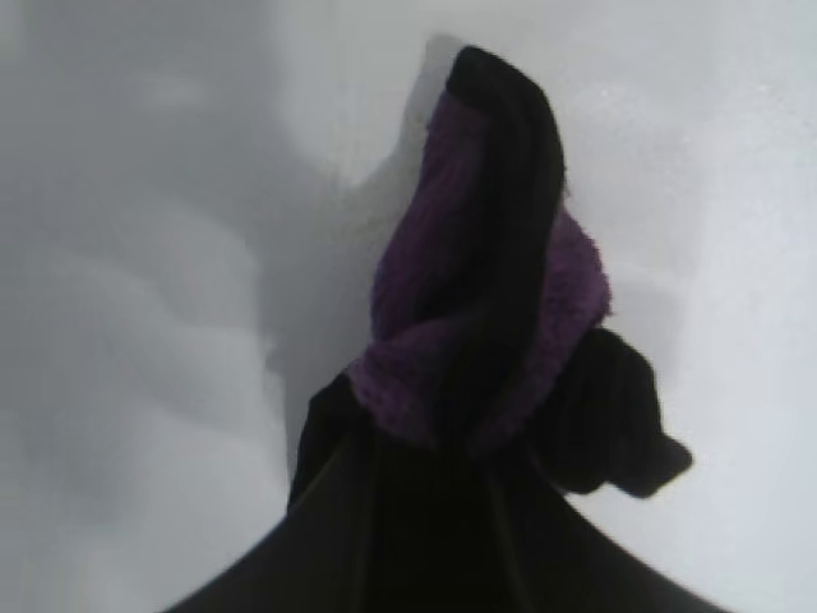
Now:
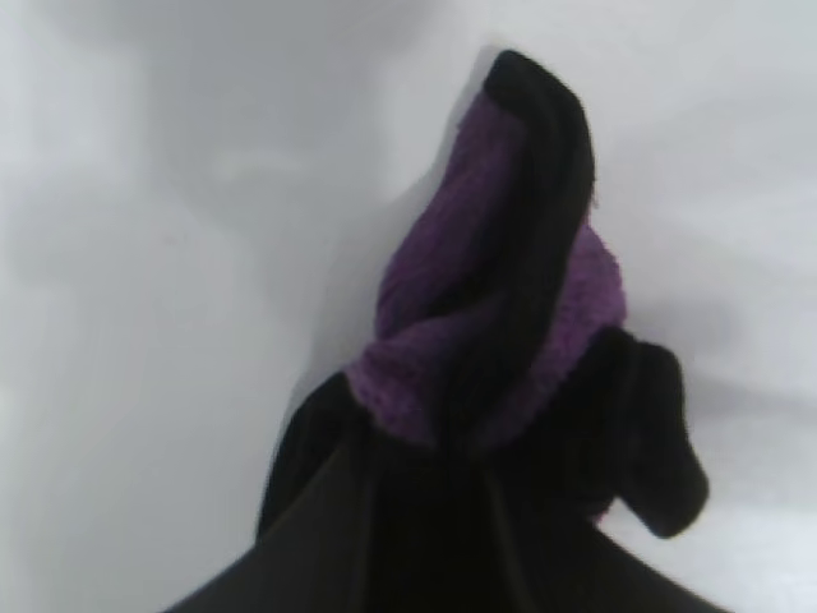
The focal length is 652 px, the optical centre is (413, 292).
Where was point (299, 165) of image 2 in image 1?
out of view
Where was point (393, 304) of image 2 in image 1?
moved
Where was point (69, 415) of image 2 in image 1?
out of view
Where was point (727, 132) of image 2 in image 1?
out of view
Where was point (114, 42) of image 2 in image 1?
out of view
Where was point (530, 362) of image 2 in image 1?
moved
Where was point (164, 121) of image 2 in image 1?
out of view
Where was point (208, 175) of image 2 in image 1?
out of view
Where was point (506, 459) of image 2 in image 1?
on the gripper
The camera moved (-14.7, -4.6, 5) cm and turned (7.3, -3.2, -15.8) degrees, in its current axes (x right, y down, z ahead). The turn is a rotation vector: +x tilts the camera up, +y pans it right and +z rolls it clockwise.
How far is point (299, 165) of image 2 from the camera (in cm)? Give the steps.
In image 1: out of view, so can't triangulate
Depth by eye: about 13.4 cm
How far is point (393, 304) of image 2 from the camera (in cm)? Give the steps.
In image 1: it moved, so can't triangulate
Depth by eye: about 12.5 cm
